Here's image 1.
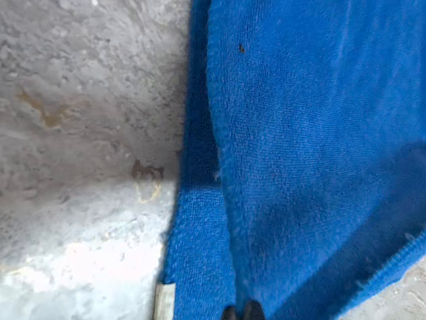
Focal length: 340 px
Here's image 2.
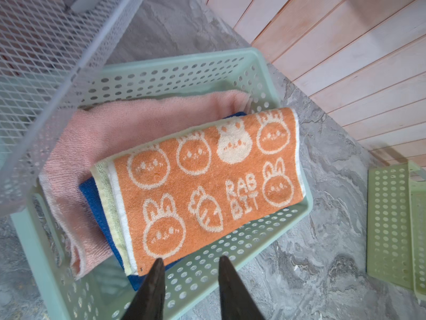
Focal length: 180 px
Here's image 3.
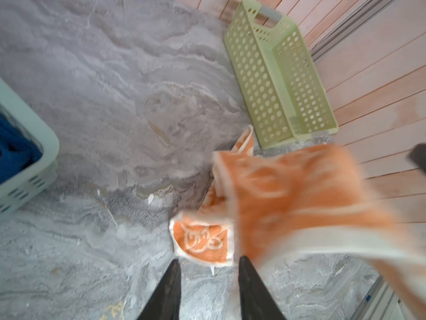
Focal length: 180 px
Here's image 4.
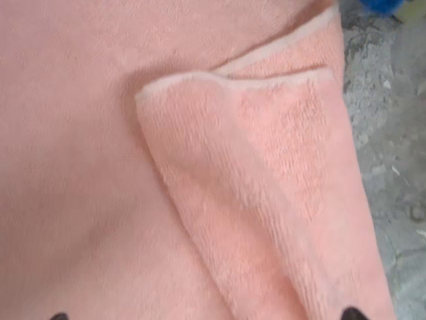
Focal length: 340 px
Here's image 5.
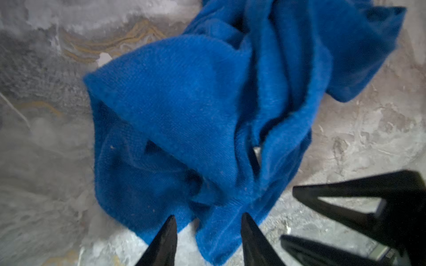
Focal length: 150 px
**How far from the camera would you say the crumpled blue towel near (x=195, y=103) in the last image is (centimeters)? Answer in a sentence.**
I'd say 7.8 centimetres.

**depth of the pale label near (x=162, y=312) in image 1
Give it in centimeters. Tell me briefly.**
Roughly 14.9 centimetres from the viewpoint.

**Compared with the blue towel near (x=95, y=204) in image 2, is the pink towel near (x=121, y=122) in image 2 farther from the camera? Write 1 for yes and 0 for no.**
1

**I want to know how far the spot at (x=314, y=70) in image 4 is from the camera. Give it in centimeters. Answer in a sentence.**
I'd estimate 22.7 centimetres.

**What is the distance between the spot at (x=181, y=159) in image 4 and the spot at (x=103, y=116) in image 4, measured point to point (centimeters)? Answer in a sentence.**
The distance is about 5.6 centimetres.

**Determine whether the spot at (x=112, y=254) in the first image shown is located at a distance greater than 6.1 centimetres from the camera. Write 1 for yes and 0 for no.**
1

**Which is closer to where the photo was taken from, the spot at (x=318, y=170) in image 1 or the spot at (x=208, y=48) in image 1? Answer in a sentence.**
I'd say the spot at (x=208, y=48) in image 1.

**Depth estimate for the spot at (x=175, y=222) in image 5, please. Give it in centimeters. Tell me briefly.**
8.8 centimetres or so.

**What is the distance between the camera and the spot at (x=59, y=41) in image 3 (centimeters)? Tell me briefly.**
Around 23.8 centimetres.

